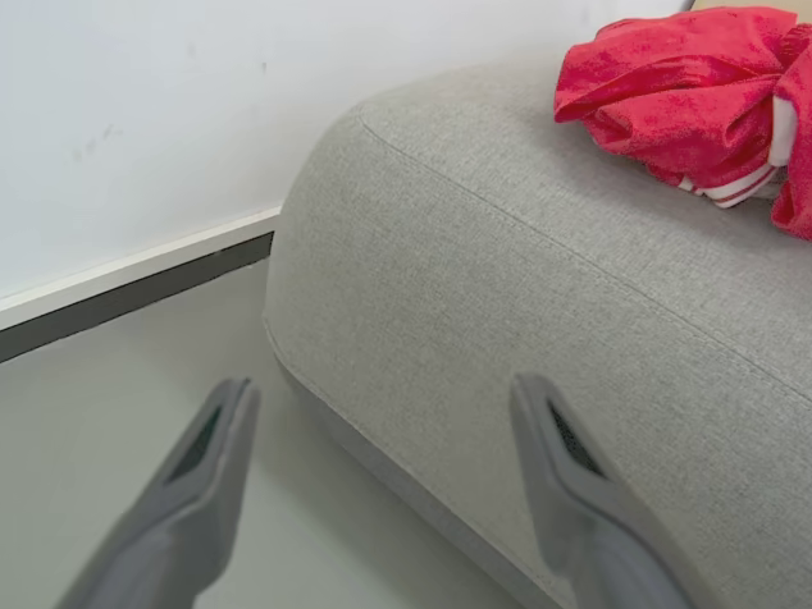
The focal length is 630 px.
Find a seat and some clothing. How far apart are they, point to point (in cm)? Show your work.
Seat: at (703, 395), depth ≈ 33.5 cm
Clothing: at (689, 108), depth ≈ 34.6 cm
Gap in the image plane ≈ 16.1 cm
Depth gap = 34.6 - 33.5 = 1.1 cm
Total distance = √(gap in the image plane² + depth gap²) = √(16.1² + 1.1²) = 16.1 cm
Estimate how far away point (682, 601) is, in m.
0.06
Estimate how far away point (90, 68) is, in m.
0.52
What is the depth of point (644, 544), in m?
0.07
